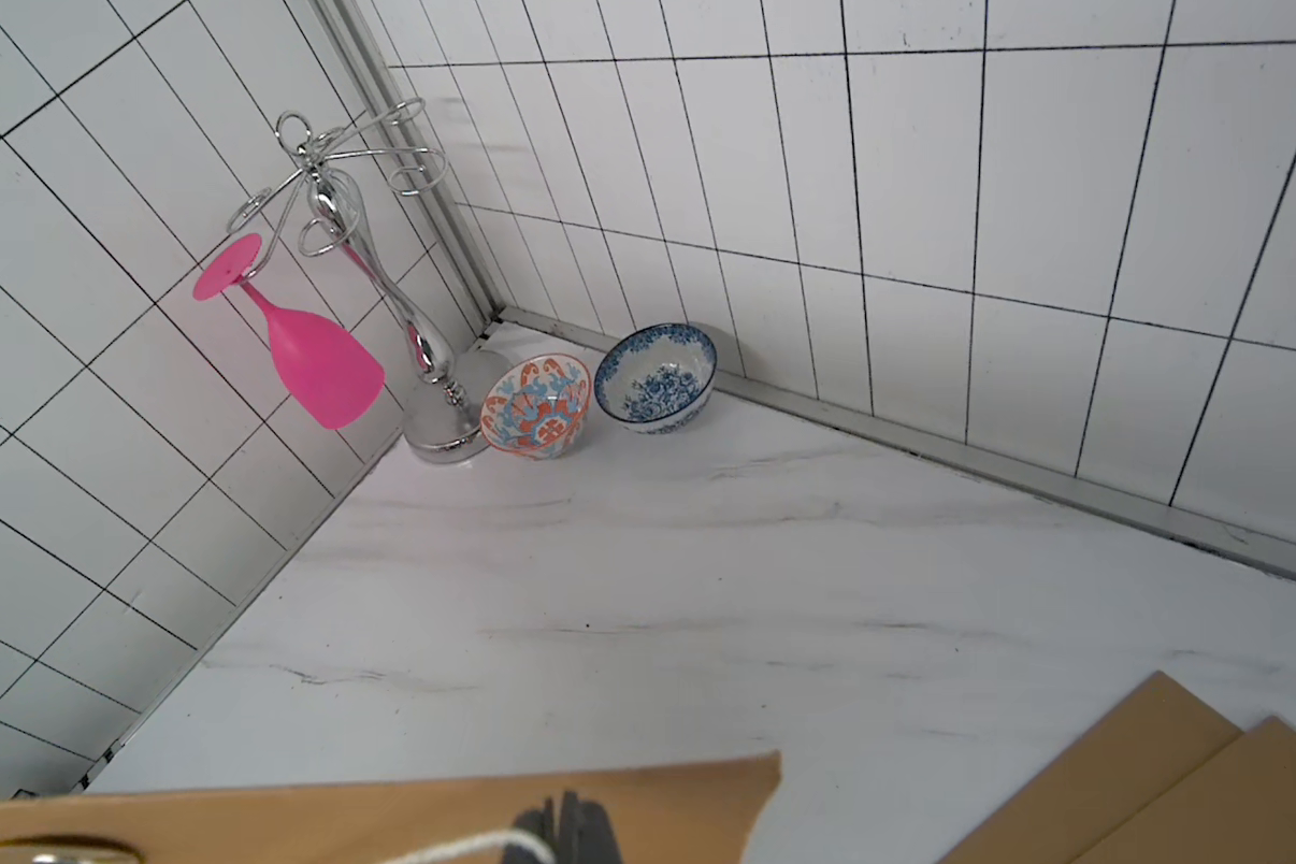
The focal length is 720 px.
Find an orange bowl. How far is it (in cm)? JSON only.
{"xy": [534, 407], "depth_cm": 76.9}
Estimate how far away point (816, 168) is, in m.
0.495
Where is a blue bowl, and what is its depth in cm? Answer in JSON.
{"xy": [658, 380], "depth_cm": 72.5}
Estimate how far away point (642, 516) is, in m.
0.655
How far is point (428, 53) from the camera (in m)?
0.702
